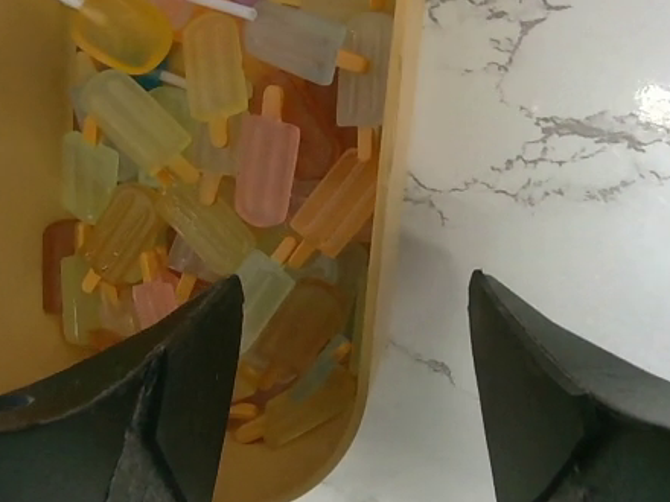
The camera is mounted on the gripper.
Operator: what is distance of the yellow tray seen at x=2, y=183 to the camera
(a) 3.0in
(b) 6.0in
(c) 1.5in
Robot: b
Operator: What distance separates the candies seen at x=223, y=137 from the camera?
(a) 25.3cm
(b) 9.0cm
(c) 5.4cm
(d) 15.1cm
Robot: d
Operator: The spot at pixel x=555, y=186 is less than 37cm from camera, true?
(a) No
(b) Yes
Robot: b
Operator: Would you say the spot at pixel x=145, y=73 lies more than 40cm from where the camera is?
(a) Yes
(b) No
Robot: b
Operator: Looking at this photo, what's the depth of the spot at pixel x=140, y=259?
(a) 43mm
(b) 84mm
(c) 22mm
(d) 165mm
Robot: d
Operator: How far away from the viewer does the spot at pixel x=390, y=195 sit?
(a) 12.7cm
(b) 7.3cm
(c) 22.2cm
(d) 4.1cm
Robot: a
